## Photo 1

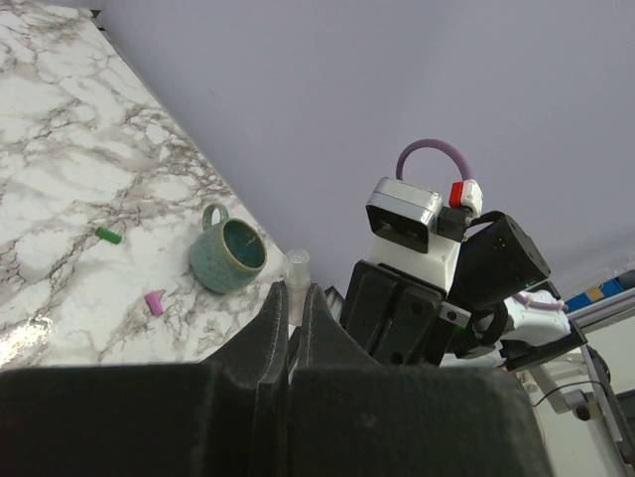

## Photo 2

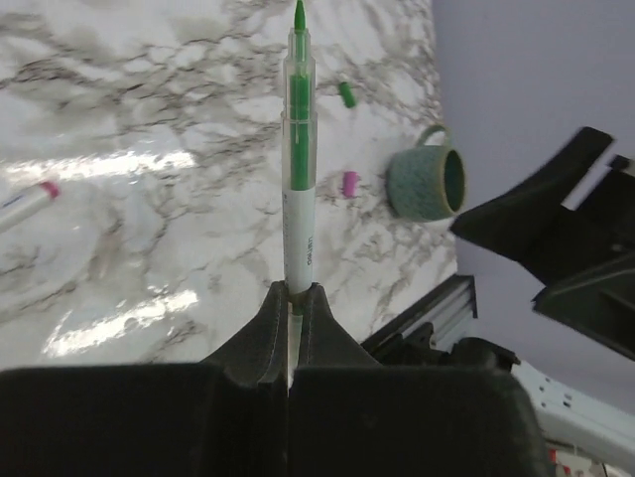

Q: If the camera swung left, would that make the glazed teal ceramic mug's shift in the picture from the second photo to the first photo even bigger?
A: no
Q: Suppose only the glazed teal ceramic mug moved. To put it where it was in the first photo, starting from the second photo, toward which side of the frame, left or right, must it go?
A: left
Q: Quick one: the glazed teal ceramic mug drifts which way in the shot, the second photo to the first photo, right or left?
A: left
